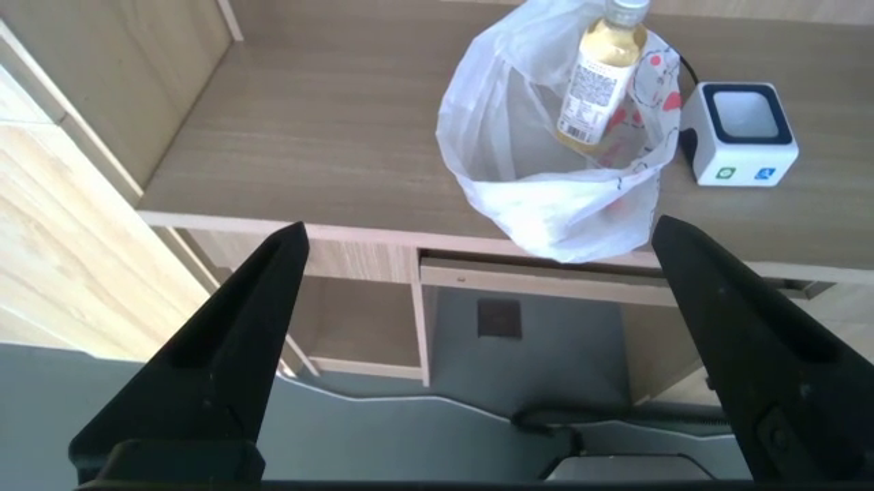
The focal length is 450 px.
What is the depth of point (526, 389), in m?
1.100
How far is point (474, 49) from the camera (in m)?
0.535
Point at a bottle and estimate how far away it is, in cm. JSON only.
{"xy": [615, 38], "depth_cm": 43.9}
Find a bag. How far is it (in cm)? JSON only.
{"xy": [566, 199], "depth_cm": 42.1}
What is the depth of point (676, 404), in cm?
104.1
